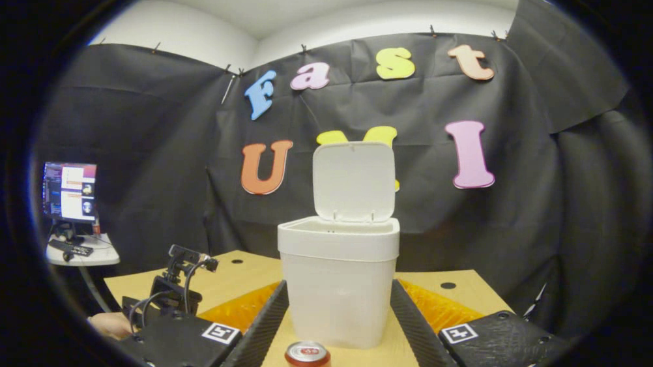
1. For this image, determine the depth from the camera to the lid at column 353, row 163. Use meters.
The depth of the lid at column 353, row 163 is 0.475 m.
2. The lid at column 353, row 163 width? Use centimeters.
Edge to edge, the lid at column 353, row 163 spans 19.0 cm.
